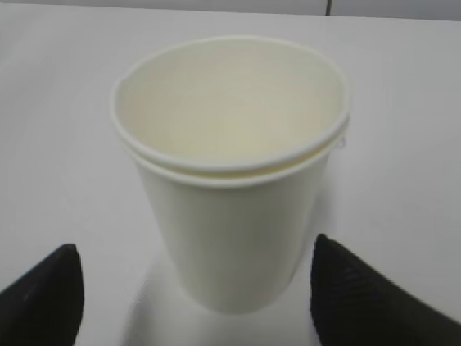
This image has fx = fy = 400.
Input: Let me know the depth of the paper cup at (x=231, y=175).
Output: Approx. 101 mm.
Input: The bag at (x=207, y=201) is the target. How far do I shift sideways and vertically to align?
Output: Not in frame.
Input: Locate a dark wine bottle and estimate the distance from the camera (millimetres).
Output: Not in view.
